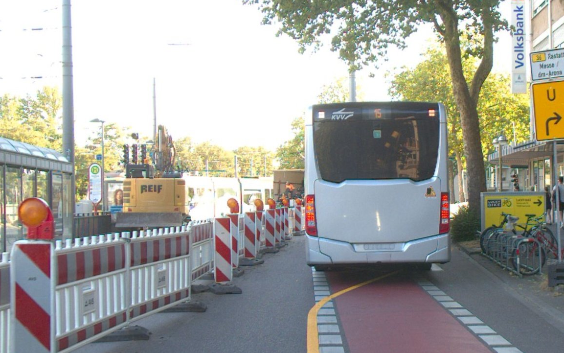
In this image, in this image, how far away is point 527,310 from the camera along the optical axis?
10302mm

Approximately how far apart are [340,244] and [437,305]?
2435 millimetres

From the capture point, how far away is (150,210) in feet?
105

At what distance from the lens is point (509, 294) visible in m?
12.0

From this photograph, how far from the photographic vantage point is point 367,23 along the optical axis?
30.3 m

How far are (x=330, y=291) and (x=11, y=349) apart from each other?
7.35 m

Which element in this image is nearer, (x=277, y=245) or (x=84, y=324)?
(x=84, y=324)

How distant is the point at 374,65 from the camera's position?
3163 cm

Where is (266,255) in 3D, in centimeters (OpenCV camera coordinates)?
(-42, 210, 2207)

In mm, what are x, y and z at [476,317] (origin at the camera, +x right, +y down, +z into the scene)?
(2475, 1708, 9856)

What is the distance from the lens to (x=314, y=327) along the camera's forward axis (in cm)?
924

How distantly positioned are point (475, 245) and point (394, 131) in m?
10.6

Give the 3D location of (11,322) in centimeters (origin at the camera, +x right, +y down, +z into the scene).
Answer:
(-198, 103, 603)

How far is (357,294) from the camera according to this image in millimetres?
12495

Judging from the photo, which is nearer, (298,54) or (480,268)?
(480,268)

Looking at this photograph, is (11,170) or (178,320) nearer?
(178,320)

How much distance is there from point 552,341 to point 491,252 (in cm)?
1059

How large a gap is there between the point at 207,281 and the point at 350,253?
3159 millimetres

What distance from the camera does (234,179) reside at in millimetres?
63004

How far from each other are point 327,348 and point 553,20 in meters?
31.6

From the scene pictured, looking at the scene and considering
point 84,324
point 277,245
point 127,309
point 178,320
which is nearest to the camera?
point 84,324

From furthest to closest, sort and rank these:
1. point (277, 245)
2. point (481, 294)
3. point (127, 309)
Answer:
point (277, 245), point (481, 294), point (127, 309)

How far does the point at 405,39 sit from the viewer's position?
84.9ft
